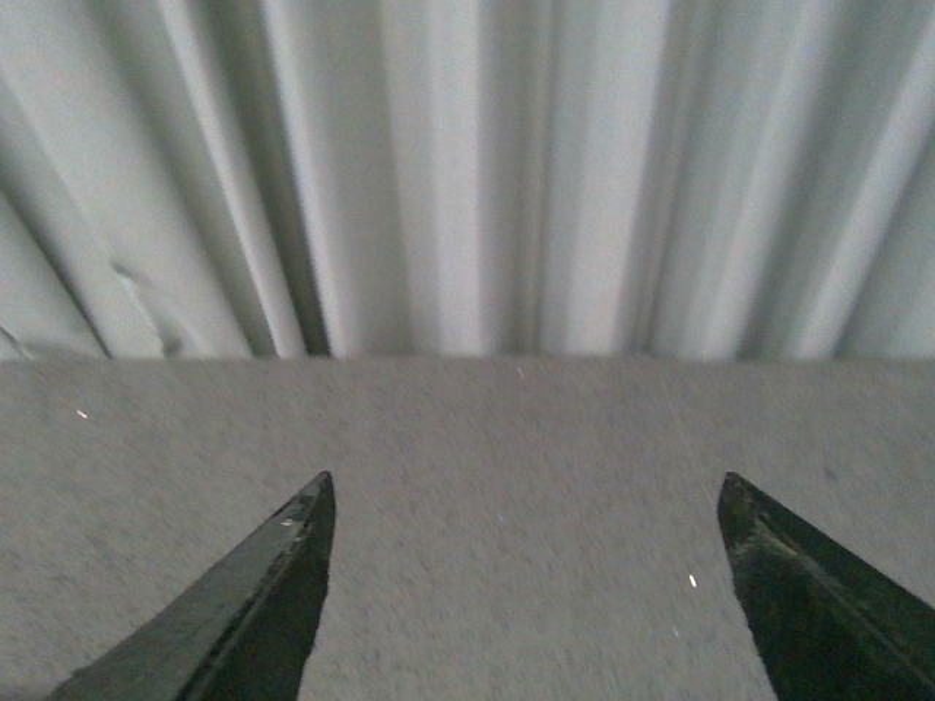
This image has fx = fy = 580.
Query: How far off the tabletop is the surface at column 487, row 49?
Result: 27.6 centimeters
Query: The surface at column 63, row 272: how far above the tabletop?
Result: 9.2 centimeters
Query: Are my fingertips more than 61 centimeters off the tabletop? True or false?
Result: False
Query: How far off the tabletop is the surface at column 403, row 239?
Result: 10.2 centimeters
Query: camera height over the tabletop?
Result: 35.4 centimeters
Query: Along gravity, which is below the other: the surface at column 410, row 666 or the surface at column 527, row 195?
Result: The surface at column 410, row 666
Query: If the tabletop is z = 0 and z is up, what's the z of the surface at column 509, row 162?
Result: 18.3 centimeters
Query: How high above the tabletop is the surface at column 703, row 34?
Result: 27.9 centimeters
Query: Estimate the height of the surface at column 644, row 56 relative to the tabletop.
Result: 27.1 centimeters
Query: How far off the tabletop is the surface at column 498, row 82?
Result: 25.1 centimeters
